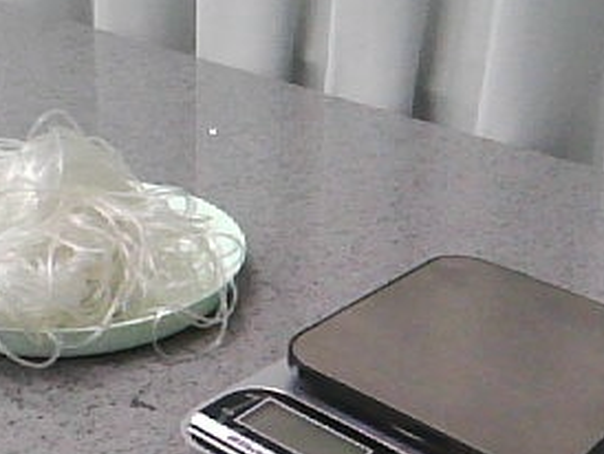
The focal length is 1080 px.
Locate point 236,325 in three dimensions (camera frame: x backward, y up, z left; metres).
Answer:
(-0.546, -0.050, 0.033)

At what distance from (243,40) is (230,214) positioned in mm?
335

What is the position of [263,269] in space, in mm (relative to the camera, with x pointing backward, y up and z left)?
(-604, -24, 21)

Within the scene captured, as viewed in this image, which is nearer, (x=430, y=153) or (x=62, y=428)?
(x=62, y=428)

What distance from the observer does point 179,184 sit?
71.6cm

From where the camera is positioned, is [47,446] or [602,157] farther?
[602,157]

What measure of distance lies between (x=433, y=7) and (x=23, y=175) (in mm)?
449

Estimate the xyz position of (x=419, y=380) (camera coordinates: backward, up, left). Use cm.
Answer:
(-44.0, -6.3, -4.8)

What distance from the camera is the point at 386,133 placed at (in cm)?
83.2

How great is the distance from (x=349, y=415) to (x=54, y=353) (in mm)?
149

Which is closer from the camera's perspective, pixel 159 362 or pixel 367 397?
pixel 367 397

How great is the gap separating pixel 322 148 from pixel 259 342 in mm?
288

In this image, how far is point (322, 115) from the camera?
0.862 meters

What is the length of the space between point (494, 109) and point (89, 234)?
42.2 cm

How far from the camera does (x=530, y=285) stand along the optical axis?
0.521 meters

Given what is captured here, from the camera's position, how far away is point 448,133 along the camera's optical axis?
84.0 cm

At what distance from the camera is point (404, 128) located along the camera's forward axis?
84.0 cm

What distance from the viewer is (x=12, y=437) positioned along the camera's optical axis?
452mm

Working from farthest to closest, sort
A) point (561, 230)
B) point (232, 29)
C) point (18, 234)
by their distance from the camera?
point (232, 29) → point (561, 230) → point (18, 234)

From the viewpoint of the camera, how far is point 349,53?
0.894 metres

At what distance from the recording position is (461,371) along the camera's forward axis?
0.447 meters

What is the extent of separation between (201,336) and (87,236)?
77 millimetres

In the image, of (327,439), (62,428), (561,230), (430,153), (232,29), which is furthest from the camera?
(232,29)
